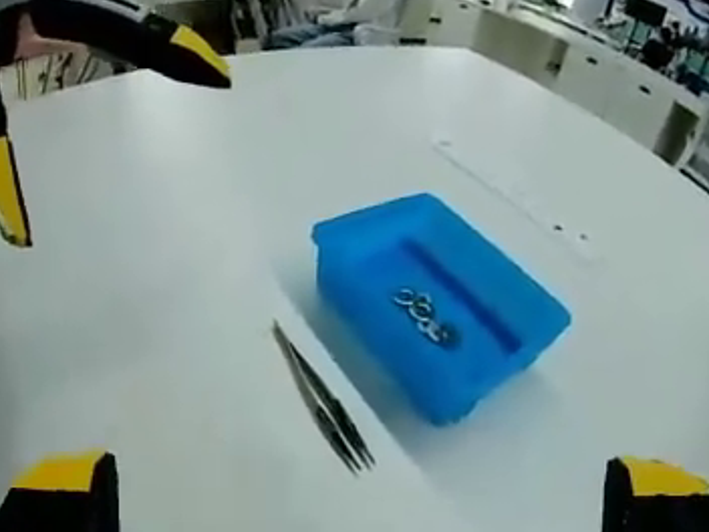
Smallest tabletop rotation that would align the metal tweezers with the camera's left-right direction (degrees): 61
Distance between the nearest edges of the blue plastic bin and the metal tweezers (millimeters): 37
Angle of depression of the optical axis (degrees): 42
